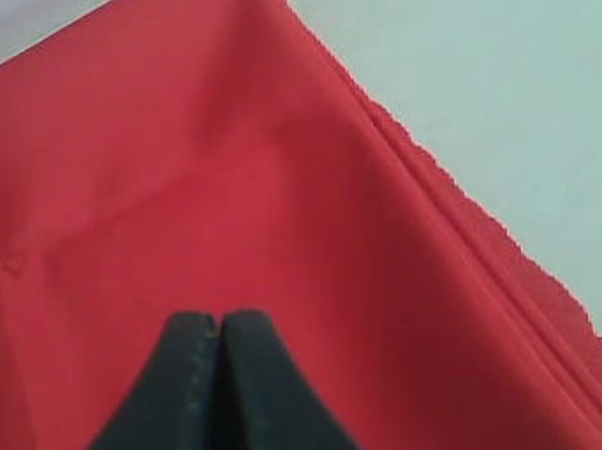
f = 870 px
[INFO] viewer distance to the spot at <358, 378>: 14.6 inches.
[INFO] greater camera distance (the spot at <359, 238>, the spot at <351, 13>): The spot at <351, 13>.
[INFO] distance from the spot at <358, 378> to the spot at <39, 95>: 9.2 inches.
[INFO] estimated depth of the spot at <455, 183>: 16.5 inches.
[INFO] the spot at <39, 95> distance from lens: 18.3 inches.
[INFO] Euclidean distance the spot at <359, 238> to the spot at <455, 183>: 2.3 inches.
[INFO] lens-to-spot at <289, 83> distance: 17.6 inches.
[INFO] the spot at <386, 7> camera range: 19.2 inches.
